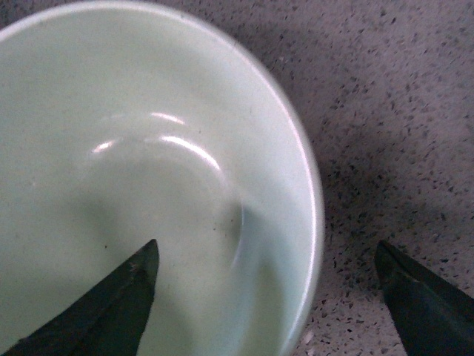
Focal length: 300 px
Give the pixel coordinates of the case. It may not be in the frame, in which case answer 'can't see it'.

can't see it

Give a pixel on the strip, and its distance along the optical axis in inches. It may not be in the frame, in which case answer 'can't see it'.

can't see it

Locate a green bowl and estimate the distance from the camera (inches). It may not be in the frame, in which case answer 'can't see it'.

(149, 186), 5.5 inches

